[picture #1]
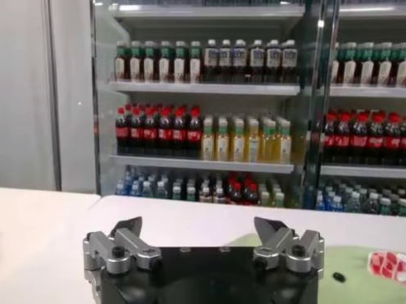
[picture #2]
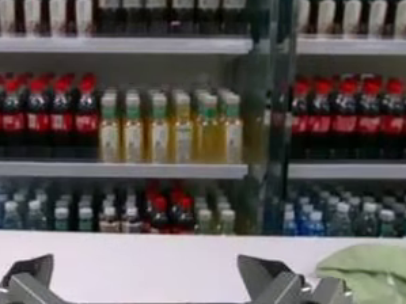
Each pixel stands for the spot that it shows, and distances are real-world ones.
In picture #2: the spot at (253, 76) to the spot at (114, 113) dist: 0.4 m
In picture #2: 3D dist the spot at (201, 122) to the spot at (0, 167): 0.6 m
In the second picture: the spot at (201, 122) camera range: 1.3 m
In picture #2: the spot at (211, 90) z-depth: 1.5 m
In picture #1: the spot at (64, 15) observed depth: 1.8 m
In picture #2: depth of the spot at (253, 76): 1.3 m
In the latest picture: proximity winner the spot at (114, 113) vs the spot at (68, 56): The spot at (114, 113)
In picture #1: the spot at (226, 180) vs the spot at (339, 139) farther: The spot at (226, 180)
